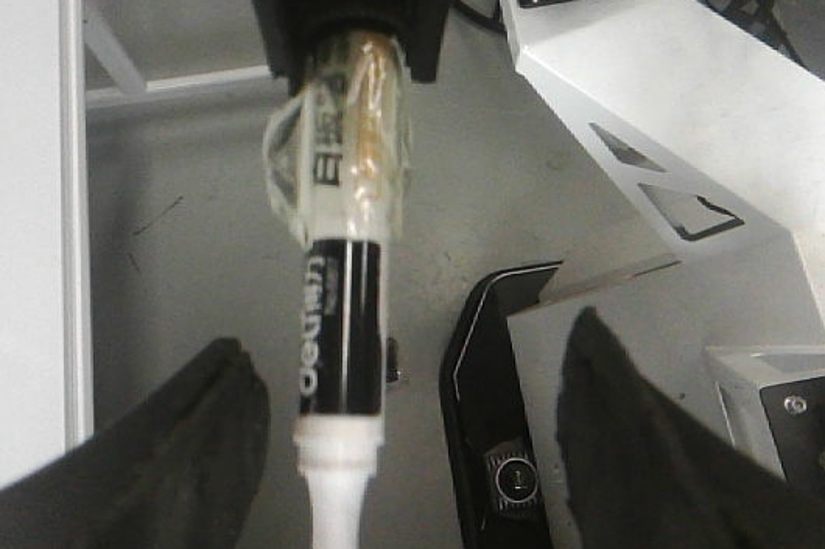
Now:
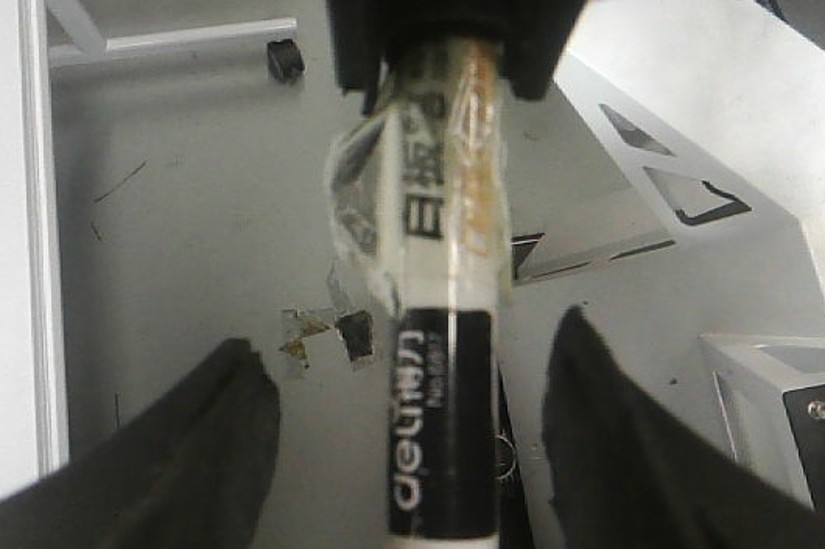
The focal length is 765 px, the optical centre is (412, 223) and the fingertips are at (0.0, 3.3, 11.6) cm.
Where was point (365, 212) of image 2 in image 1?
[290, 171]
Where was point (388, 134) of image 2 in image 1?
[304, 108]
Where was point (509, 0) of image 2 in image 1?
[399, 0]
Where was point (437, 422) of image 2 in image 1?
[333, 329]
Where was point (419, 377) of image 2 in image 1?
[319, 292]
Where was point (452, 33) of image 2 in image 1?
[352, 27]
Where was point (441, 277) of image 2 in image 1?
[339, 214]
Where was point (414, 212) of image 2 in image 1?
[320, 166]
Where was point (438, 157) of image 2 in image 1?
[339, 123]
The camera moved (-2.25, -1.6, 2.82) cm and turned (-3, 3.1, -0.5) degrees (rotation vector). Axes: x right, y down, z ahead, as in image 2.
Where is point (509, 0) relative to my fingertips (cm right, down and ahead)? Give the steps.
Match in image 1: (399, 0)
Lens distortion: small
With the camera's turn undone = (399, 0) rotated by (3, -3.1, 0.5) degrees = (359, -45)
Shift in x = 359 - 509 = -150 px
Pixels from centre = 359 - 412 = -53 px
Depth = (focal length * move right - pixels from centre * move ahead) / shift = (765 * (-2.25) - (-53) * 2.82) / (-150) = (-1721.25 - (-149.46)) / (-150) = -1571.79 / (-150) = 10.5 cm
Right of the camera = (x - centre x) * depth / focal length = (509 - 412) * 10.5 / 765 = 1.3 cm
Down from the camera = (y - centre y) * depth / focal length = (0 - 223) * 10.5 / 765 = -3.1 cm
Offset = (right, down, depth) - fingertips = (1.3, -3.1, 10.5) - (0.0, 3.3, 11.6) = (1.3, -6.4, -1.1) cm
Between the fingers? no
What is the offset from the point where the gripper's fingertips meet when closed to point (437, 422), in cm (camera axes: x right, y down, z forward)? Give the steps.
Match in image 1: (333, 329)
Lens distortion: small
With the camera's turn undone = (333, 329) rotated by (3, -3.1, 0.5) degrees = (291, 288)
Shift in x = 291 - 437 = -146 px
Pixels from centre = 291 - 412 = -121 px
Depth = (focal length * move right - pixels from centre * move ahead) / shift = (765 * (-2.25) - (-121) * 2.82) / (-146) = (-1721.25 - (-341.22)) / (-146) = -1380.03 / (-146) = 9.5 cm
Right of the camera = (x - centre x) * depth / focal length = (437 - 412) * 9.5 / 765 = 0.3 cm
Down from the camera = (y - centre y) * depth / focal length = (422 - 223) * 9.5 / 765 = 2.5 cm
Offset = (right, down, depth) - fingertips = (0.3, 2.5, 9.5) - (0.0, 3.3, 11.6) = (0.3, -0.8, -2.1) cm
Between the fingers? maybe
